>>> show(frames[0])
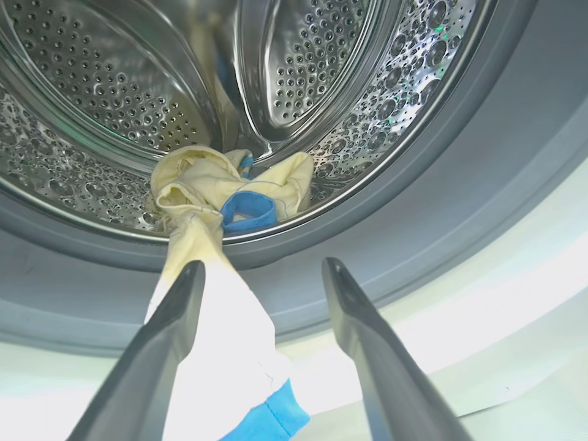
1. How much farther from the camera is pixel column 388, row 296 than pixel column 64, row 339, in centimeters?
4.3 centimeters
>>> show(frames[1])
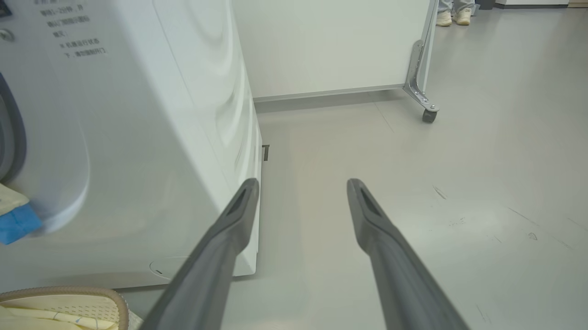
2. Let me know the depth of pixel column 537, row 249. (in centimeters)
41.9 centimeters
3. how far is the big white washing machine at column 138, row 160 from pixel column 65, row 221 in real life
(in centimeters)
14.7 centimeters
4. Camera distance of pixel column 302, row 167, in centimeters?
66.9 centimeters
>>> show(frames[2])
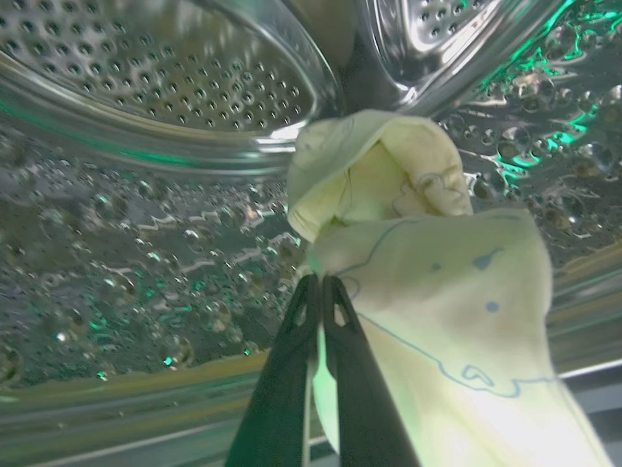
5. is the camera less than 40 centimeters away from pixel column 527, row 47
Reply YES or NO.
YES
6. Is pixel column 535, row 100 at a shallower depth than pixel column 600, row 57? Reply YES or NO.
NO
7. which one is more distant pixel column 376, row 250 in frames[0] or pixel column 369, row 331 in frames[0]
pixel column 376, row 250 in frames[0]
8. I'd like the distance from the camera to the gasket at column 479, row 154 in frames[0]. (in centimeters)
16.0 centimeters
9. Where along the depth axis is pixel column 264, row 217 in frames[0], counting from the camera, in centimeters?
24.6 centimeters
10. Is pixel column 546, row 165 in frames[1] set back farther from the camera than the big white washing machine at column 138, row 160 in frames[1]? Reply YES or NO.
YES
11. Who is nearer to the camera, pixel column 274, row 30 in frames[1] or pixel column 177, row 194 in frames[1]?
pixel column 177, row 194 in frames[1]
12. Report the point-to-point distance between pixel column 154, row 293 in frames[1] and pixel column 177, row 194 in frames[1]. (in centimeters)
29.8 centimeters
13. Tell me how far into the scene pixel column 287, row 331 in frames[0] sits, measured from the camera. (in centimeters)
16.6 centimeters
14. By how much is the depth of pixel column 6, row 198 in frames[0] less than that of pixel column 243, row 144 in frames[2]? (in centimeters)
15.7 centimeters
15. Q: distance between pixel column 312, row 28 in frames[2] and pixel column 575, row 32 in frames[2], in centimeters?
18.4 centimeters
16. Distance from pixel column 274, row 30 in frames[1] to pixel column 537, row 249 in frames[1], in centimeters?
84.0 centimeters
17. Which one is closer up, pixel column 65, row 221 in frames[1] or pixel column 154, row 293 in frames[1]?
pixel column 65, row 221 in frames[1]
